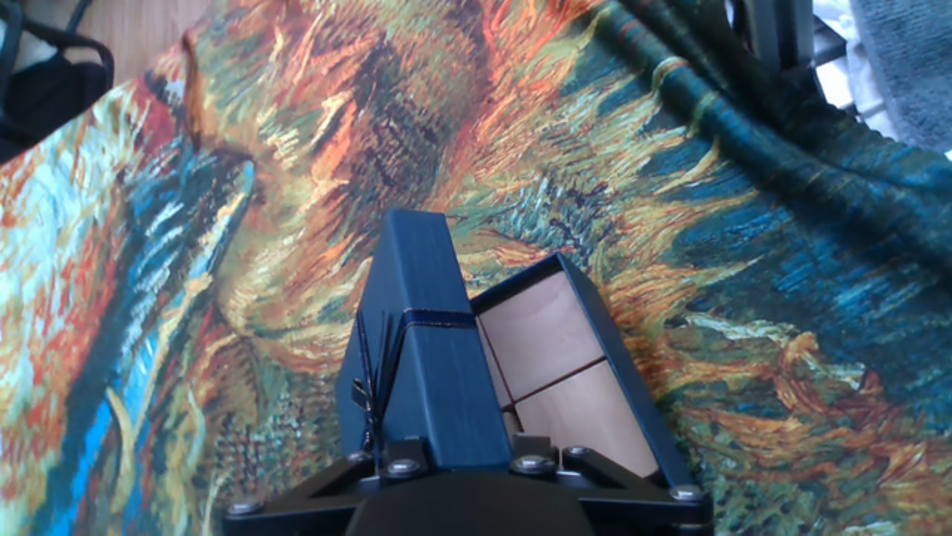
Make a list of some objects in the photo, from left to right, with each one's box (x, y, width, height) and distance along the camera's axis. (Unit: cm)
colorful painted cloth: [0, 0, 952, 535]; 60.0 cm
black bag: [0, 1, 115, 163]; 146.2 cm
wooden block: [480, 272, 124, 129]; 37.5 cm
wooden block: [516, 360, 143, 116]; 35.4 cm

